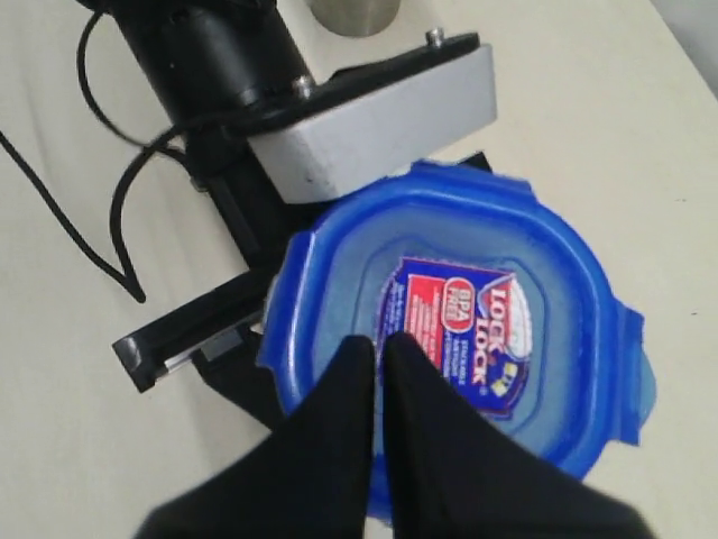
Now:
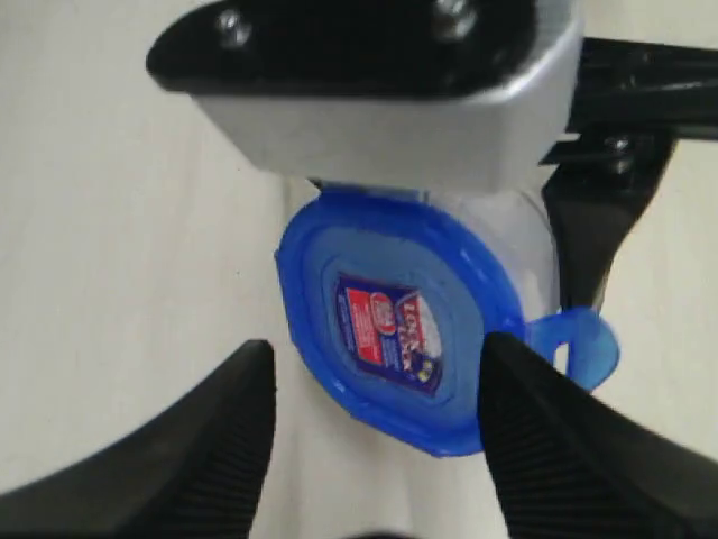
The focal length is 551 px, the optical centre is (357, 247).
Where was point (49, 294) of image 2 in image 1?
out of view
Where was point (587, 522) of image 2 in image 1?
on the gripper
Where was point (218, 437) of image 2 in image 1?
on the gripper
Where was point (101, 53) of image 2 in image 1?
out of view
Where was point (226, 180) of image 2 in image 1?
[107, 298]
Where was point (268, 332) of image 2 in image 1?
[200, 440]
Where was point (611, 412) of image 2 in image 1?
on the gripper
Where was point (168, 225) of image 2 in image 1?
[63, 366]
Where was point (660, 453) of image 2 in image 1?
on the gripper
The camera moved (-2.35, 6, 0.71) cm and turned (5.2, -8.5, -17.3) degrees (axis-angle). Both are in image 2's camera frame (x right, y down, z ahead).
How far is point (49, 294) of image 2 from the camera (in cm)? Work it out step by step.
In image 1: out of view, so can't triangulate
Depth ≈ 28.9 cm
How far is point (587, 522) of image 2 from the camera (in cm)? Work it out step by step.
In image 1: it moves with the camera, so can't triangulate
Depth ≈ 6.7 cm
